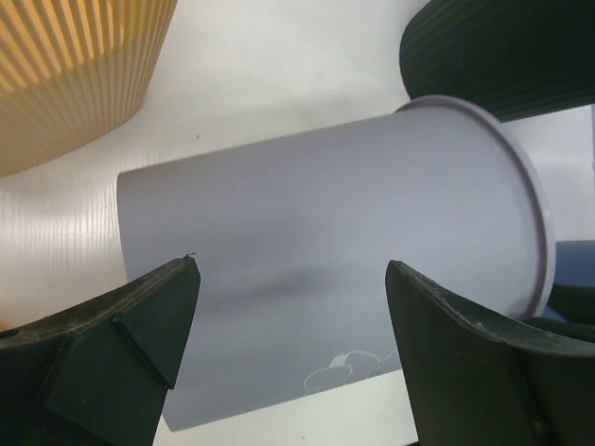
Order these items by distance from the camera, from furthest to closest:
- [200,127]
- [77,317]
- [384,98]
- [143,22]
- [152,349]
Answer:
[384,98]
[200,127]
[143,22]
[152,349]
[77,317]

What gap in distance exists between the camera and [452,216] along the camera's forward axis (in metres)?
0.23

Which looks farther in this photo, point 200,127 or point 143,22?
point 200,127

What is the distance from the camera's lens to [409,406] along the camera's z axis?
50.2 cm

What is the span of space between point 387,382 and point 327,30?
462 mm

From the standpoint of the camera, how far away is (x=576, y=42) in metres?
0.32

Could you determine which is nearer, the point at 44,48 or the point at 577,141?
the point at 44,48

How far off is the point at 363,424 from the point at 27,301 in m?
0.41

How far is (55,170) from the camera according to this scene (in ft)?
1.13

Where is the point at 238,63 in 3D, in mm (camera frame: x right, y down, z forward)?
(-66, -180, 417)

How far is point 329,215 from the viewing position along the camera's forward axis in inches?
8.55

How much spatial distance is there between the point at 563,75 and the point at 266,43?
308 millimetres

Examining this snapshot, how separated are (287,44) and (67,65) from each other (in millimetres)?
315

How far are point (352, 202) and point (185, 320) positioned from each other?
0.12 metres

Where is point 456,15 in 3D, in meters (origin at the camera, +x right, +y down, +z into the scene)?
(0.177, -0.231, 0.408)

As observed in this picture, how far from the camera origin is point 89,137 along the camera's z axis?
1.096 ft

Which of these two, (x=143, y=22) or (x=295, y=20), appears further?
(x=295, y=20)

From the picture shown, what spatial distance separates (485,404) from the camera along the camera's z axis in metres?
0.07

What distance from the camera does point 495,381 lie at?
0.207ft

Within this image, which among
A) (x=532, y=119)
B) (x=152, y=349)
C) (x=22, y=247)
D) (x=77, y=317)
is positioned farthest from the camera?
(x=532, y=119)

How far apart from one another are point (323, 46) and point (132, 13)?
0.33 metres

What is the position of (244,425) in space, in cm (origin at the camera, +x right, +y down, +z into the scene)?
(-5.9, 22.7, 41.0)

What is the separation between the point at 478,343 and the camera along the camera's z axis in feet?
0.23
